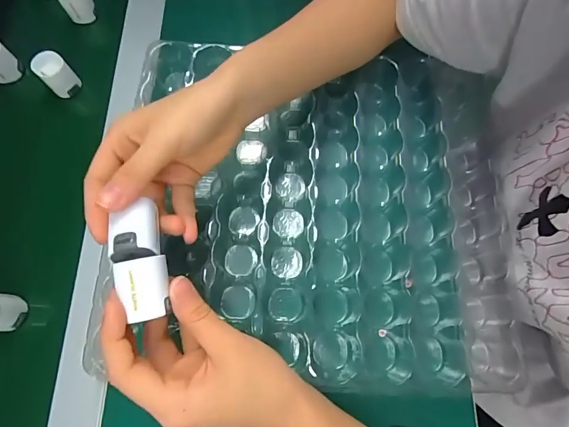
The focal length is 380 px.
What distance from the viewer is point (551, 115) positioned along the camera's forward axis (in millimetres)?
272

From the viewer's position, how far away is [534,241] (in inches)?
11.47

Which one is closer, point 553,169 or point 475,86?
point 553,169

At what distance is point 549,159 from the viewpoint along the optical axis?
27.4 centimetres

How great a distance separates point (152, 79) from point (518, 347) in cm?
38.4

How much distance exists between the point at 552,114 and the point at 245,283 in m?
0.276

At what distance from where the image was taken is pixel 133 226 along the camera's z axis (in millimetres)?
230

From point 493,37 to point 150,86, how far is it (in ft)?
0.973

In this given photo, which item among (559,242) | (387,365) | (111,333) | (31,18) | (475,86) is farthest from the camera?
(31,18)

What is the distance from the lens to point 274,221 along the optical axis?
351 mm

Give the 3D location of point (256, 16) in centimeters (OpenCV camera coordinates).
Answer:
(-3.4, -24.5, 46.1)

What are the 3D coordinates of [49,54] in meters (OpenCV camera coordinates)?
(-0.230, -0.156, 0.373)

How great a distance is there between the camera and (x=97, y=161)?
24.5cm

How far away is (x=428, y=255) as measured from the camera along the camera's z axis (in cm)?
34.2

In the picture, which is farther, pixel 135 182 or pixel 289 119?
pixel 289 119

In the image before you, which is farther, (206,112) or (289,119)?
(289,119)

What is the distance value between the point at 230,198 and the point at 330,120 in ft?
0.425

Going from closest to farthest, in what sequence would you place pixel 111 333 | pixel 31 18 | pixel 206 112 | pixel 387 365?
pixel 111 333 → pixel 206 112 → pixel 387 365 → pixel 31 18

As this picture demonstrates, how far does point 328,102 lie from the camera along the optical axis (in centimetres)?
37.2

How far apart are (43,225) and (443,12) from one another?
47.5 centimetres

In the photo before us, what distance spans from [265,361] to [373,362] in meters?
0.123

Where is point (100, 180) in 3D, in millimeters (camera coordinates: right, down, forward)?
(-118, -21, 246)

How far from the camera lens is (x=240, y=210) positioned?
0.355 m
